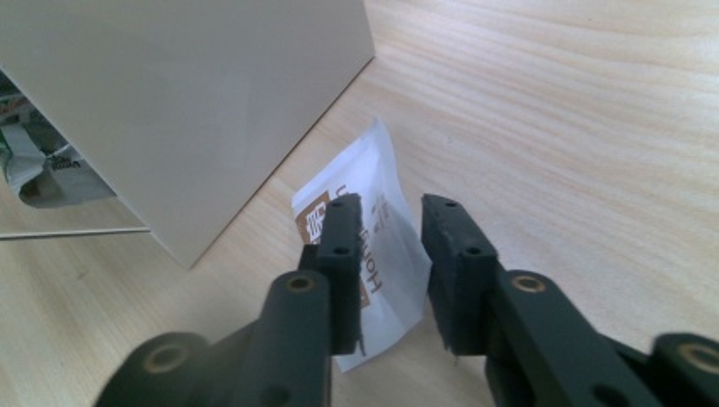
Seen from the camera, pixel [304, 316] lies at a depth of 2.4 inches.
In this image, the depth of pixel [480, 189] is roughly 5.1 inches.
Between pixel [567, 167] and pixel [89, 82], the one more in the foreground is pixel [89, 82].
Along the camera's viewing axis, pixel [448, 185] is 5.3 inches out.
From the lens, pixel [258, 126] is about 5.4 inches away.
distance from pixel [258, 126] to pixel [448, 185] is roughly 2.9 inches
The photo places pixel [200, 122] at a depth of 4.6 inches.
